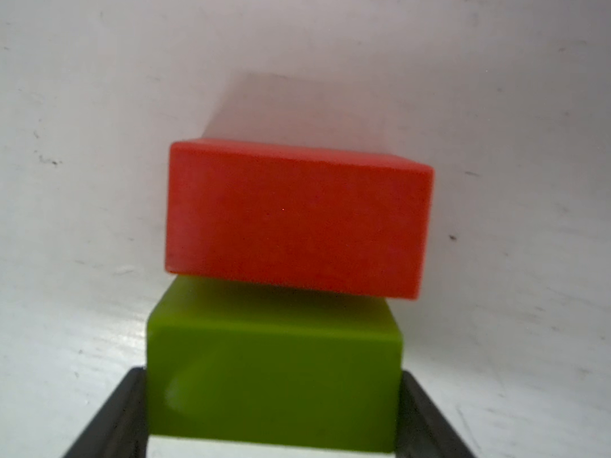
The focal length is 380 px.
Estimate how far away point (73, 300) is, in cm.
12.1
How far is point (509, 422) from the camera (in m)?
0.119
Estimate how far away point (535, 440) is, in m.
0.120
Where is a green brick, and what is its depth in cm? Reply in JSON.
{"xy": [270, 364], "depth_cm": 8.7}
